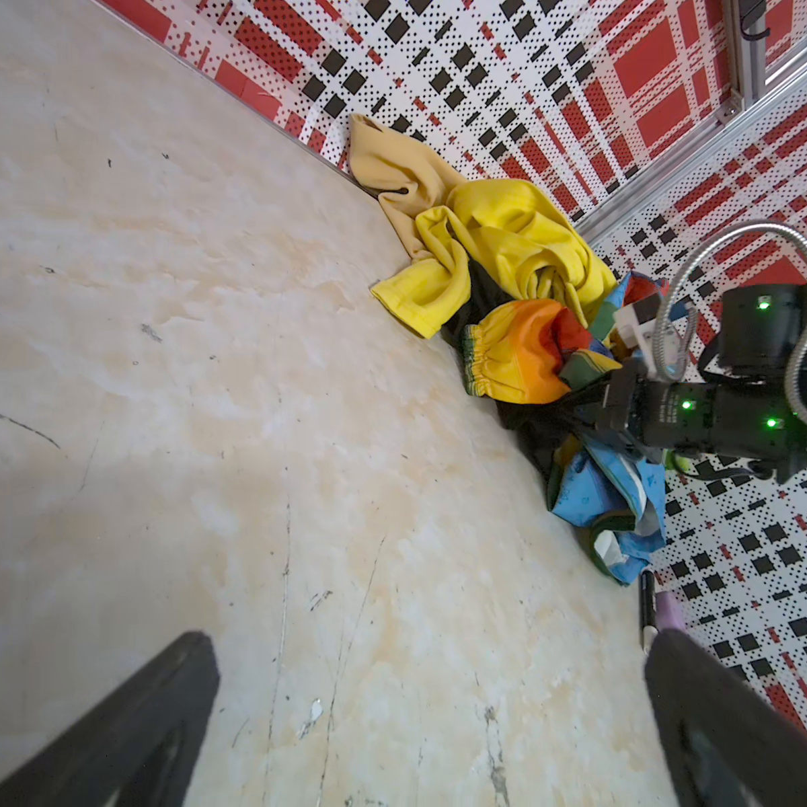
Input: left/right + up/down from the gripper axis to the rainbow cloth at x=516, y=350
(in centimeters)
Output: The sideways and vertical offset from the gripper's axis to the rainbow cloth at x=516, y=350 is 9.6 cm to the right and 7.8 cm down.
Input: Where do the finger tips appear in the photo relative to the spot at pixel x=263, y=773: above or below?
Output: The finger tips appear above the spot at pixel x=263, y=773 in the photo.
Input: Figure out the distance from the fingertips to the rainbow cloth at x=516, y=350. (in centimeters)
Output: The separation between the fingertips and the rainbow cloth at x=516, y=350 measures 39.7 cm.
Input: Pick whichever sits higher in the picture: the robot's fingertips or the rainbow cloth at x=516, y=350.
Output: The rainbow cloth at x=516, y=350 is higher in the picture.
